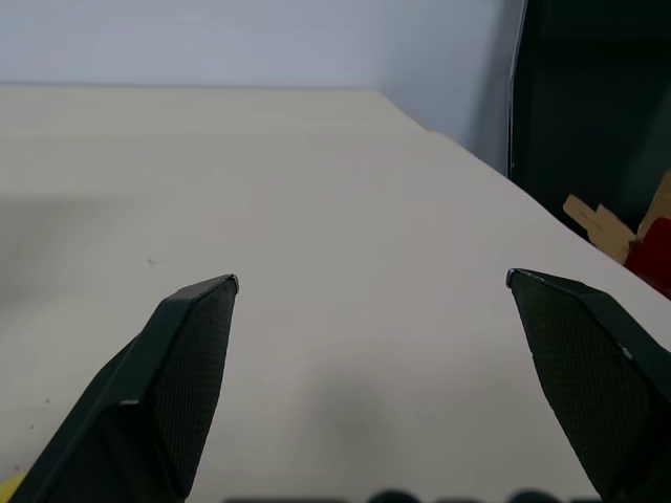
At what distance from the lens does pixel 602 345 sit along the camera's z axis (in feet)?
0.231

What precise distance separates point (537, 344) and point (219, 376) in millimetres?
71

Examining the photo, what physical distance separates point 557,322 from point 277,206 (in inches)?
10.42

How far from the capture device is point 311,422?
16.5cm

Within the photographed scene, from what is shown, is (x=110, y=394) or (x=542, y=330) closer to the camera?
(x=110, y=394)

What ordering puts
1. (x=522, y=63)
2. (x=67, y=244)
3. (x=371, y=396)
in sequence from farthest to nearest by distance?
(x=522, y=63)
(x=67, y=244)
(x=371, y=396)

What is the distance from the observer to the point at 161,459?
64 millimetres

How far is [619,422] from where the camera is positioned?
0.219 ft

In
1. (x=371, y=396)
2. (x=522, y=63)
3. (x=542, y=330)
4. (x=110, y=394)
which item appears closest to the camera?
(x=110, y=394)

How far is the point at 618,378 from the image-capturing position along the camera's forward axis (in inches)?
2.63

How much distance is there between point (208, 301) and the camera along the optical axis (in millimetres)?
83

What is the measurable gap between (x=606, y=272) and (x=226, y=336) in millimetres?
283

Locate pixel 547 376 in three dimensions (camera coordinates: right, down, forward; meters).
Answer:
(0.046, 0.027, 0.087)

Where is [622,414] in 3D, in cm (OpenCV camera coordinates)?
(4.7, 2.6, 6.6)

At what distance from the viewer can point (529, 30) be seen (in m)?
0.649

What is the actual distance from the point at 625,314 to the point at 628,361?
12 mm

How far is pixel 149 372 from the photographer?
0.063 meters

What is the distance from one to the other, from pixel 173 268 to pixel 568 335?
0.734ft

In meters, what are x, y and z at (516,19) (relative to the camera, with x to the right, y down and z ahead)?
(0.313, -0.391, 0.688)

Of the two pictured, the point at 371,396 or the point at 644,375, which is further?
the point at 371,396

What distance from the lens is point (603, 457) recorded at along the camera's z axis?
7.1 centimetres

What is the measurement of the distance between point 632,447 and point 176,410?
7.3cm

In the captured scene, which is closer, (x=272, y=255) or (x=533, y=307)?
(x=533, y=307)
